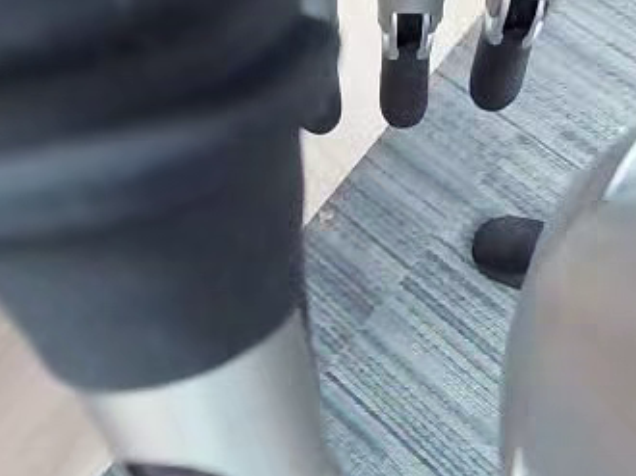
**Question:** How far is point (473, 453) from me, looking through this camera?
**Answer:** 53.1 cm

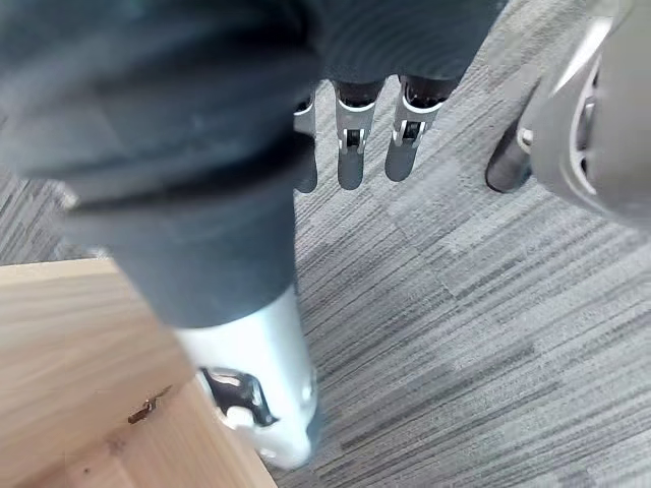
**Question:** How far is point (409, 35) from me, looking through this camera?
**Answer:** 6.4 cm

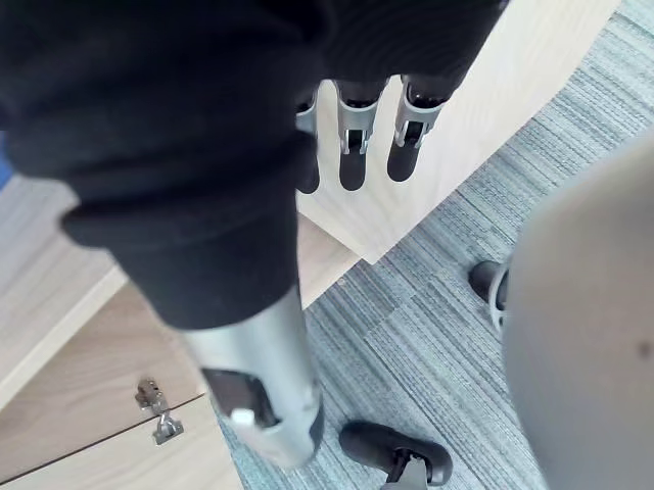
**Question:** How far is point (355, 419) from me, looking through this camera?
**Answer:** 56.3 cm

